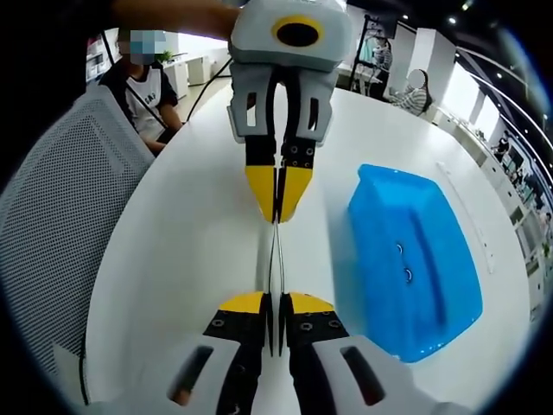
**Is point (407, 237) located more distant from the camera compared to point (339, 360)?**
Yes.

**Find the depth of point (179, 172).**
8.1 inches from the camera.

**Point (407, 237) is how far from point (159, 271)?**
It comes to 10.1 inches.

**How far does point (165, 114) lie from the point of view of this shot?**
About 24.2 inches from the camera.

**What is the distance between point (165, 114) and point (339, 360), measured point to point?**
Looks like 35.7 inches.

